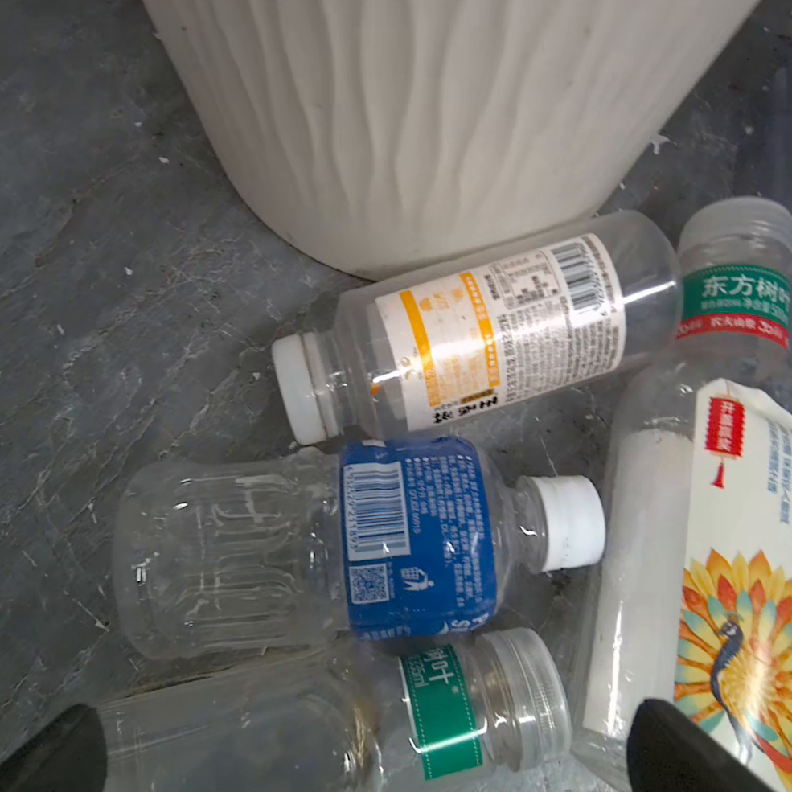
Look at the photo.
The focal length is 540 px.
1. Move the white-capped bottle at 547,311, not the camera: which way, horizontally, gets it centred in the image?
Left
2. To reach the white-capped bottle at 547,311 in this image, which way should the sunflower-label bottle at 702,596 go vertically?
Up
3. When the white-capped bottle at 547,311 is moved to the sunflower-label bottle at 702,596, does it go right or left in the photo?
Right
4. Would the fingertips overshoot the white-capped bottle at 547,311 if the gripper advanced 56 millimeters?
No
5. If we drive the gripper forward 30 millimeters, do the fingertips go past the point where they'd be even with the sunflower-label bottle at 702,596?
No
